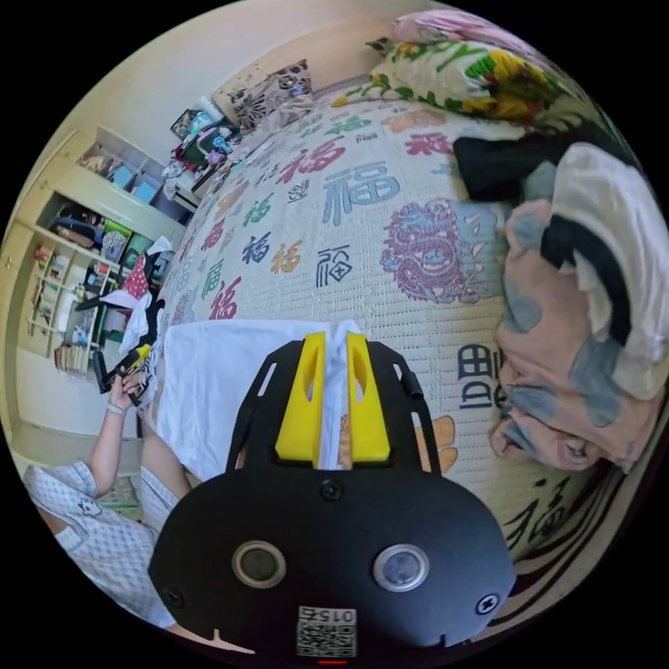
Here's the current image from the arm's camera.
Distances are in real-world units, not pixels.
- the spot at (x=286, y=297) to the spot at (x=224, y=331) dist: 5.3 inches
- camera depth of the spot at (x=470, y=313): 6.0 inches
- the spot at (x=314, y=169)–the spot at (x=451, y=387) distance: 17.0 inches
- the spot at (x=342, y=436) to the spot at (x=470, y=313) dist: 6.6 inches
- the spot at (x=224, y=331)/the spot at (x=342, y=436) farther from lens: The spot at (x=224, y=331)
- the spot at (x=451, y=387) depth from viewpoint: 5.8 inches
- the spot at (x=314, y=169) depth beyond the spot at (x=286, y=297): 2.1 inches
